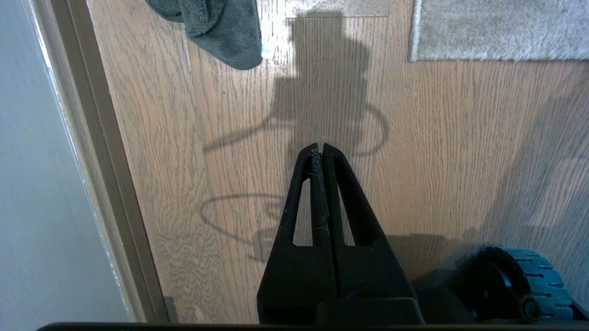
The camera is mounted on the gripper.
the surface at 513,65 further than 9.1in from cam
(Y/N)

Y

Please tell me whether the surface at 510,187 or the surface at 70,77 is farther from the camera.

surface at 510,187

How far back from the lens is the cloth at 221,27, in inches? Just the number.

14.1

